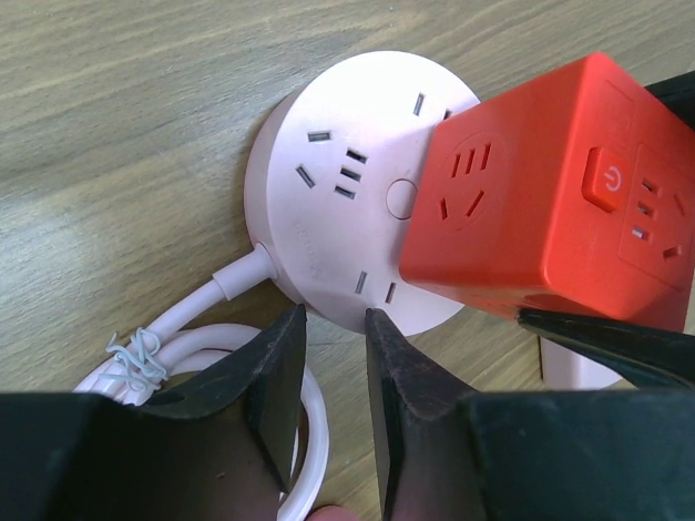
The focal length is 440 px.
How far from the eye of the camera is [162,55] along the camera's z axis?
0.142 meters

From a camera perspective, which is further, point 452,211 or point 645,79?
point 645,79

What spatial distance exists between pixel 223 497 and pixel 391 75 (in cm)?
13.2

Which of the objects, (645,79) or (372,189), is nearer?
(372,189)

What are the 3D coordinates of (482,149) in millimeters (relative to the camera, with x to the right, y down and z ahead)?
(39, -32, 123)

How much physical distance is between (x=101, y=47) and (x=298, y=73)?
64 mm

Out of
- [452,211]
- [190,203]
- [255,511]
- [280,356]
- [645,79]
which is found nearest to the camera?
[255,511]

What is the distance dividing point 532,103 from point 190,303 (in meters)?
0.119

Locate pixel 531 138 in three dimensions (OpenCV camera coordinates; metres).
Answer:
(0.046, -0.030, 0.107)

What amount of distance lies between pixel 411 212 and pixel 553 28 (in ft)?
0.466

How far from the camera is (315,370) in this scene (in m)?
0.176

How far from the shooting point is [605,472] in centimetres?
2.9

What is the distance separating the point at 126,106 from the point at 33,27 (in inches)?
1.19

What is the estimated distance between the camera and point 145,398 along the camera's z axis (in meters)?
0.141

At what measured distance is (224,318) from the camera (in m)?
0.157

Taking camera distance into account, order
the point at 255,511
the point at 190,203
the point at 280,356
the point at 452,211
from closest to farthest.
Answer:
the point at 255,511 → the point at 280,356 → the point at 452,211 → the point at 190,203

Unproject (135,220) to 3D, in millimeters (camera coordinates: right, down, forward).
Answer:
(-70, -13, 143)

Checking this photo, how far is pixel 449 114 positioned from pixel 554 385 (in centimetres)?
15.6

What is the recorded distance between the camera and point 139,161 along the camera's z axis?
141 millimetres

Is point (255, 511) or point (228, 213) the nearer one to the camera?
point (255, 511)

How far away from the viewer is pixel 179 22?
14.3cm

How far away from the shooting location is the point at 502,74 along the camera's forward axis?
0.204 m

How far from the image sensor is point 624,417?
0.104 feet
